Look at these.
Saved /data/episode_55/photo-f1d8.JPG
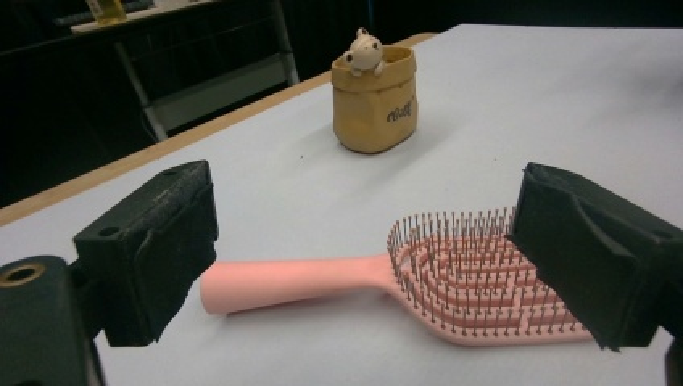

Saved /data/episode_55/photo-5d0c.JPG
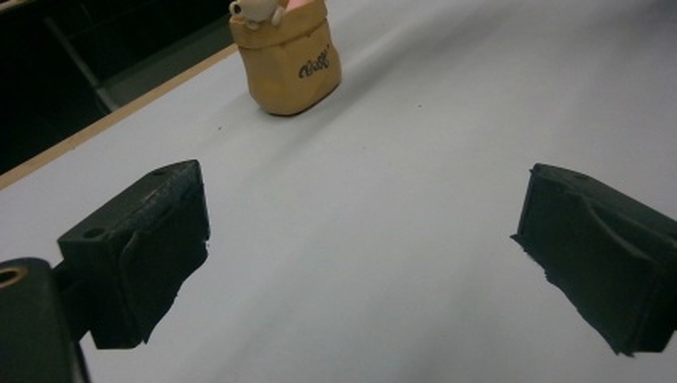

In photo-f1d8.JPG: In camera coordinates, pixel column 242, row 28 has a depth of 1739 mm.
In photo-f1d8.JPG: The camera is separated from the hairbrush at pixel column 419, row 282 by 181 mm.
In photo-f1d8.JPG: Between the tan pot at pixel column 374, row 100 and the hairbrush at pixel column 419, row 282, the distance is 171 mm.
